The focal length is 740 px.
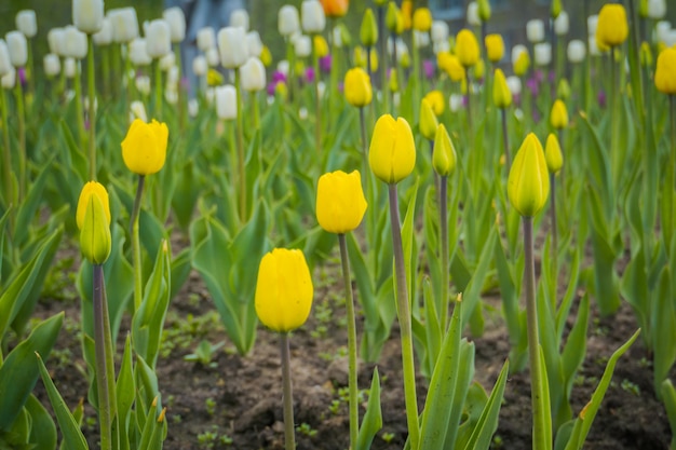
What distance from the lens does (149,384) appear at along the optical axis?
1.25 metres

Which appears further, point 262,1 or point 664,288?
point 262,1

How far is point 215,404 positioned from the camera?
1729 mm

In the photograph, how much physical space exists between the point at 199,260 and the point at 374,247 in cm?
44

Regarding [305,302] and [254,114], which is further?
[254,114]

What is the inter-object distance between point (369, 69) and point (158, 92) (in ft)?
2.79

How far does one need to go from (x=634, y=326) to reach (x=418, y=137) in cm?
86

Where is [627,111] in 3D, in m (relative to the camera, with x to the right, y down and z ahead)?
(0.97, -0.38, 2.48)

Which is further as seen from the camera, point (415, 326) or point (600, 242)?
point (600, 242)

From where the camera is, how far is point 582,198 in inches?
82.4

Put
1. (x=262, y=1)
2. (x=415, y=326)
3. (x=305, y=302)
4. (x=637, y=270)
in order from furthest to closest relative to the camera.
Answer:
(x=262, y=1)
(x=637, y=270)
(x=415, y=326)
(x=305, y=302)

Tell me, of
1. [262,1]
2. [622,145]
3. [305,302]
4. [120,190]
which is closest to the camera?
[305,302]

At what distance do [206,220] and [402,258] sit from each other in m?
1.05

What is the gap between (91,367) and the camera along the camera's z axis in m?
1.49

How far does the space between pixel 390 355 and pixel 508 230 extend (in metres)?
0.46

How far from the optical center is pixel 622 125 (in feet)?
8.39

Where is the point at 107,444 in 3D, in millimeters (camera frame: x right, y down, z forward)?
(-323, 307, 1036)

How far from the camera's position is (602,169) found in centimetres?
223

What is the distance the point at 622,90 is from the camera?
8.46 ft

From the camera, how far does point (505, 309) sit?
5.59 feet

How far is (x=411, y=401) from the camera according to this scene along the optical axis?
1.01m

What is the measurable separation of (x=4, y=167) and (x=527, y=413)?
1821 mm

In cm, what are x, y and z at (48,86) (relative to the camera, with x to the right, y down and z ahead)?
(-362, -173, 923)
